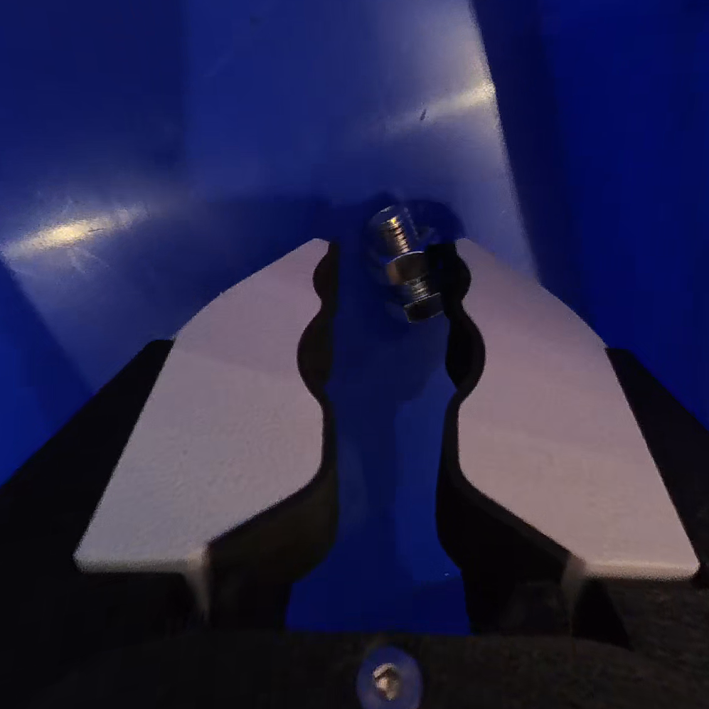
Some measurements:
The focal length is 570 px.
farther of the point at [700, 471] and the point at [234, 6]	the point at [234, 6]
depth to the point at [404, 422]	7.0 inches
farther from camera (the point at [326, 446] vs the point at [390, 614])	the point at [390, 614]
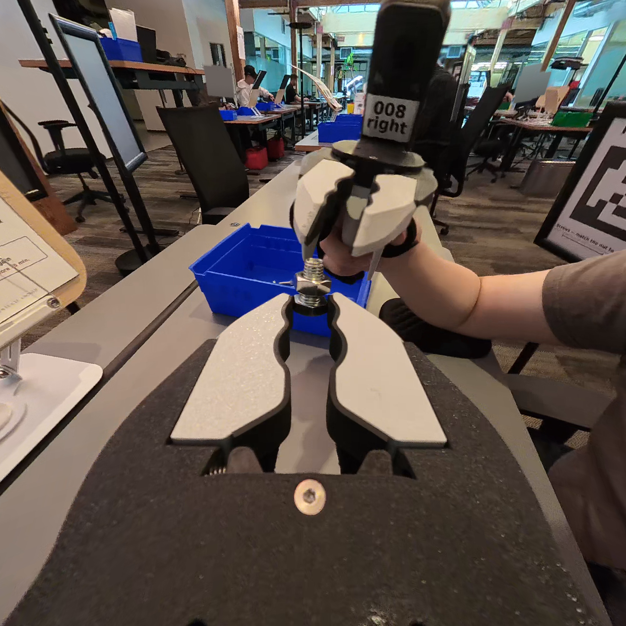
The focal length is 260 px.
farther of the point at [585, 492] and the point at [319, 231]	the point at [585, 492]
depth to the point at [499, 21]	190.5 inches
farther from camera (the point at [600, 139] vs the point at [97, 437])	the point at [600, 139]
